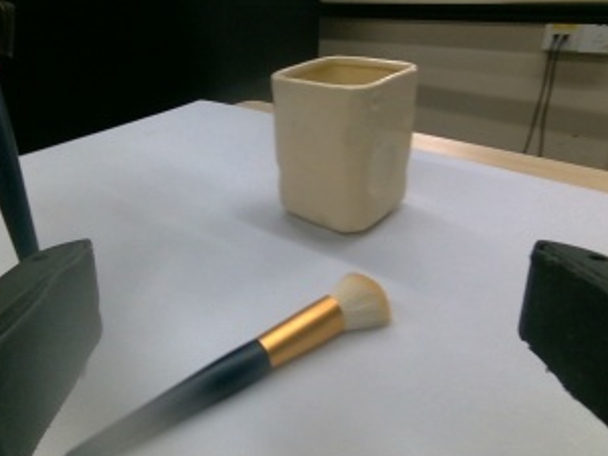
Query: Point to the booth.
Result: I can't find the booth in this picture.
